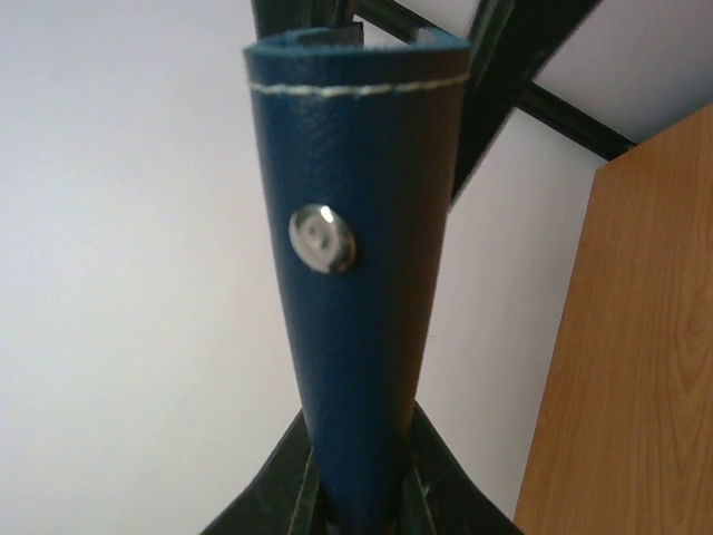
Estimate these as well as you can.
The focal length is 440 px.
Q: Seen from the camera, which is farther off, pixel 49,166 or pixel 378,455?
A: pixel 49,166
Q: Seen from the camera, which is farther off, pixel 78,402 or pixel 446,356?
A: pixel 446,356
Q: From pixel 193,382, how far is pixel 378,455?
A: 44.1 centimetres
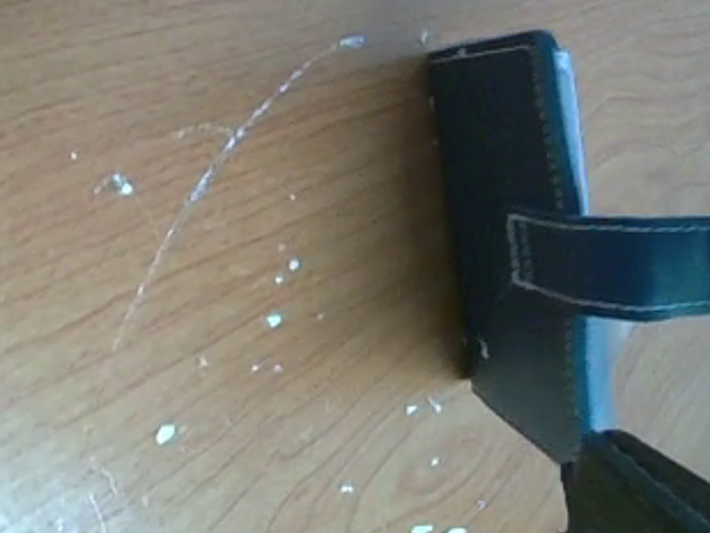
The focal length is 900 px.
Q: Seen from the camera, which is farther off, pixel 529,184 or pixel 616,462?
A: pixel 529,184
Q: Seen from the camera, which is farther off, pixel 421,240 or pixel 260,400?
A: pixel 421,240
Q: From pixel 387,88, how far is pixel 421,240?
A: 4.6 centimetres
